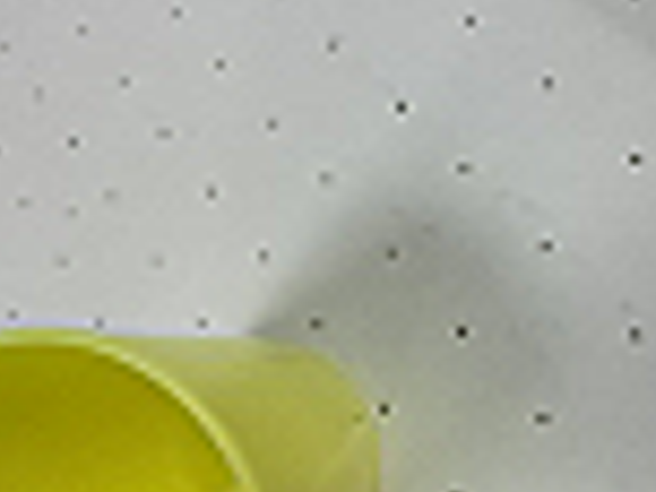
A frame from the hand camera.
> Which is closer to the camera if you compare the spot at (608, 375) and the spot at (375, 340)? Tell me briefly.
The spot at (608, 375), I think.
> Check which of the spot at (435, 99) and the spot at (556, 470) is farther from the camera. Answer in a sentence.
My answer is the spot at (435, 99).
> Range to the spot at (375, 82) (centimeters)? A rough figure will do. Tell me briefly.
19 centimetres.
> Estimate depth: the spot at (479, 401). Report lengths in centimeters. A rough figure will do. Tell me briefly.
16 centimetres from the camera.
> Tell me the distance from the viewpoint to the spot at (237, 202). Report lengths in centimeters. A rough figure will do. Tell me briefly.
Approximately 21 centimetres.
